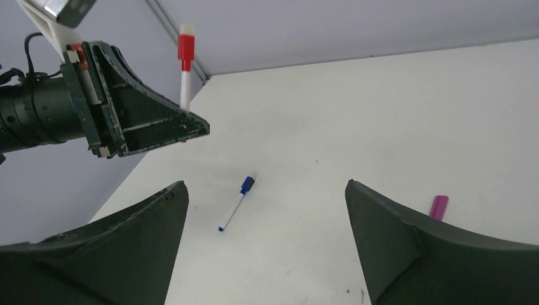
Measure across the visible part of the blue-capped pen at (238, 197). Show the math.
Actual size ≈ 11.9 cm
Opposite edges: (219, 230), (255, 172)
Size in the image = √((255 - 219)² + (230 - 172)²) = 68 px
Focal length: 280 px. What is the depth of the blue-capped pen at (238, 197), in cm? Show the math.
Distance = focal length · actual size / size in the image = 280 · 11.9 / 68 = 49.0 cm
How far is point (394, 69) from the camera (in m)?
0.528
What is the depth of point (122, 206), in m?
0.600
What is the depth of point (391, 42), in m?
0.568
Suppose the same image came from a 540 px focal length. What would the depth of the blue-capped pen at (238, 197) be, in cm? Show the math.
Distance = focal length · actual size / size in the image = 540 · 11.9 / 68 = 94.5 cm
